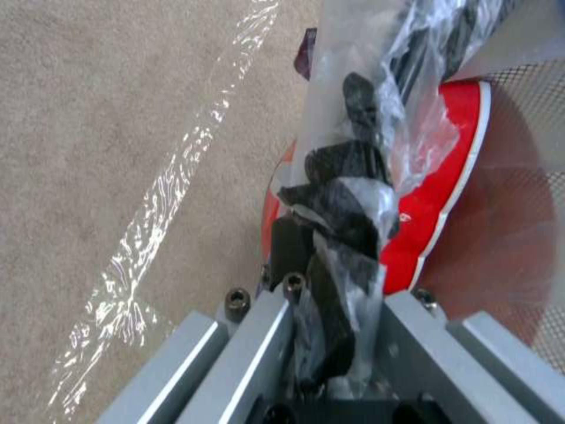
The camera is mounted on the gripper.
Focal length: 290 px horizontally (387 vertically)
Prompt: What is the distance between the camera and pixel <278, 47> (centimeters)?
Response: 45 centimeters

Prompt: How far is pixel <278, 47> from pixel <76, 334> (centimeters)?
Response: 40 centimeters

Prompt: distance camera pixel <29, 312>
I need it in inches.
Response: 13 inches

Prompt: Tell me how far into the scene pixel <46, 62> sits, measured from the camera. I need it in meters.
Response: 0.35 meters

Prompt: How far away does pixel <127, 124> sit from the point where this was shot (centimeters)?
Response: 37 centimeters

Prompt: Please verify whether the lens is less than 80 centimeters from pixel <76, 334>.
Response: Yep

